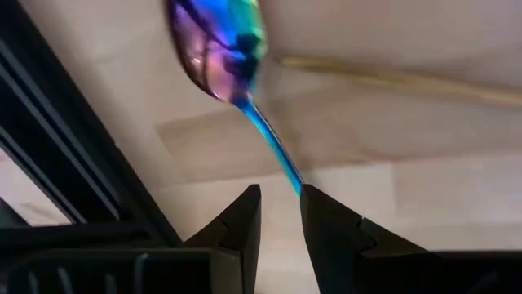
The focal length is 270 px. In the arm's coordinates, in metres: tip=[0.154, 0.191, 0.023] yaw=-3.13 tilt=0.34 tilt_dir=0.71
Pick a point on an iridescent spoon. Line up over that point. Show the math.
Iridescent spoon: at (216, 25)
Where the gripper would land: (299, 145)
Error right in the image ≈ -0.037 m
Error up in the image ≈ 0.058 m
Image right, in the arm's axes = (cos(yaw), sin(yaw)) = (cos(-3.13), sin(-3.13)) = (-1.000, -0.012)
Image up, in the arm's axes = (-sin(yaw), cos(yaw)) = (0.012, -1.000)
Move = error right × image right + error up × image up = -0.037 × (-1.000, -0.012) + 0.058 × (0.012, -1.000) = (0.038, -0.058) m
Goal = tip + move = (0.154, 0.191) + (0.038, -0.058) = (0.192, 0.133) m
Length of the move = √(0.038² + (-0.058)²) = 0.069 m
Already lined up (within 0.02 m)? 0.069 ≥ 0.02, so no
